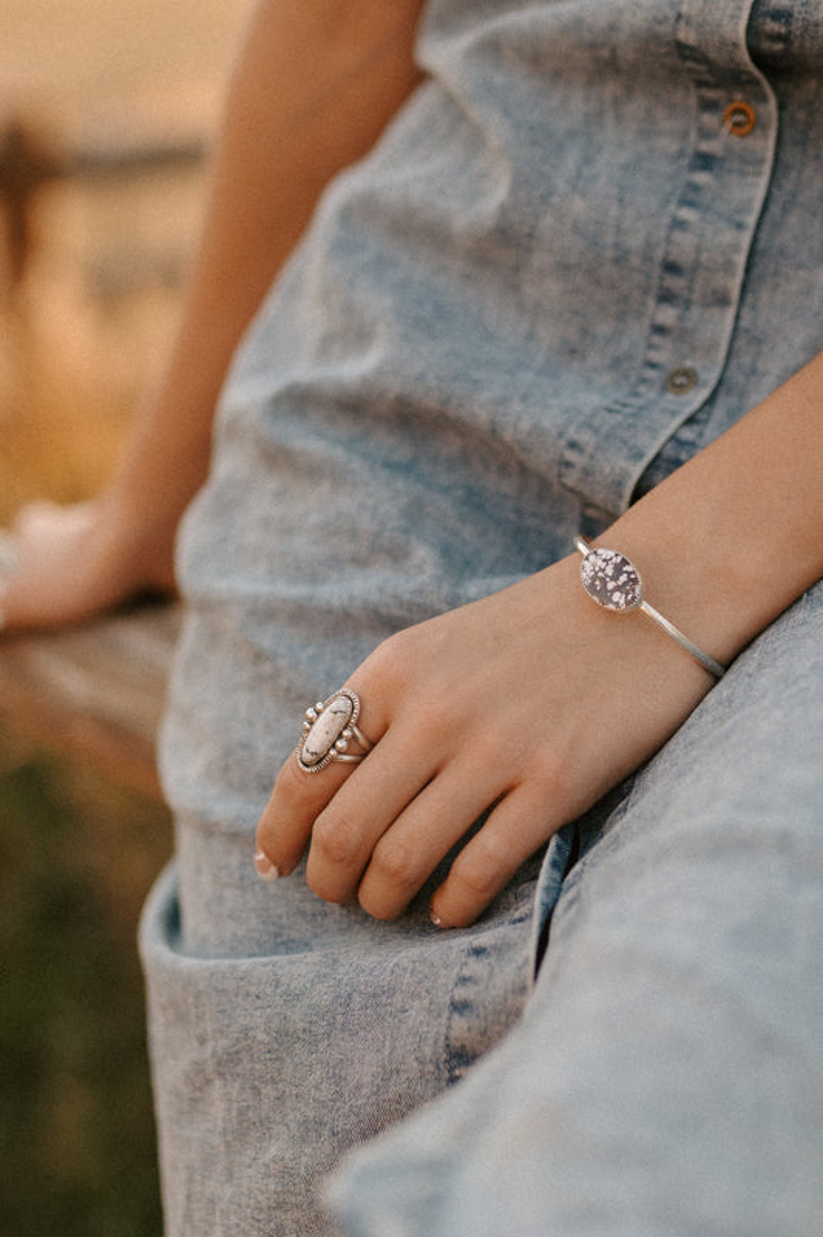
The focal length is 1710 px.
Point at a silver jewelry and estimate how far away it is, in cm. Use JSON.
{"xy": [629, 596], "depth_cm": 49.6}
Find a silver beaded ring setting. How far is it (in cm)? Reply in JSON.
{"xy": [332, 732], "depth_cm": 50.8}
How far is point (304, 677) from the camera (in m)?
0.580
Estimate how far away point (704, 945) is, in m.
0.389
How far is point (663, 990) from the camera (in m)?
0.386
